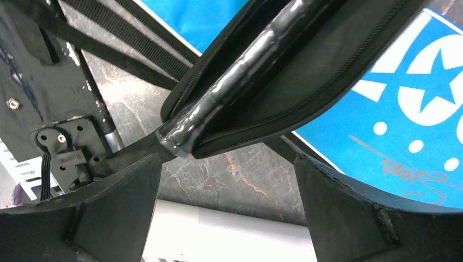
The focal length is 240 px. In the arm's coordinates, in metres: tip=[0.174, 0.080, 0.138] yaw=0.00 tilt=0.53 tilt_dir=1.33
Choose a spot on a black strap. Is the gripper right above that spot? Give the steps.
Black strap: pixel (147, 51)
Where the gripper would land: (226, 153)
Gap right in the image ≈ -0.065 m
Gap up in the image ≈ 0.058 m
Image right, in the arm's axes = (cos(yaw), sin(yaw)) = (cos(0.00), sin(0.00)) = (1.000, 0.000)
Image up, in the arm's axes = (-sin(yaw), cos(yaw)) = (0.000, 1.000)
Move = gap right × image right + gap up × image up = -0.065 × (1.000, 0.000) + 0.058 × (0.000, 1.000) = (-0.065, 0.058) m
New position = tip + move = (0.174, 0.080) + (-0.065, 0.058) = (0.109, 0.138) m
Length of the move = √((-0.065)² + 0.058²) = 0.087 m
Lined up (within 0.02 m)? 0.087 ≥ 0.02, so no
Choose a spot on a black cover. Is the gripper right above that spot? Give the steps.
Black cover: pixel (315, 72)
Where the gripper would land: (226, 153)
Gap right in the image ≈ 0.054 m
Gap up in the image ≈ 0.051 m
Image right, in the arm's axes = (cos(yaw), sin(yaw)) = (cos(0.00), sin(0.00)) = (1.000, 0.000)
Image up, in the arm's axes = (-sin(yaw), cos(yaw)) = (0.000, 1.000)
Move = gap right × image right + gap up × image up = 0.054 × (1.000, 0.000) + 0.051 × (0.000, 1.000) = (0.054, 0.051) m
New position = tip + move = (0.174, 0.080) + (0.054, 0.051) = (0.228, 0.131) m
Length of the move = √(0.054² + 0.051²) = 0.074 m
Lined up (within 0.02 m)? 0.074 ≥ 0.02, so no
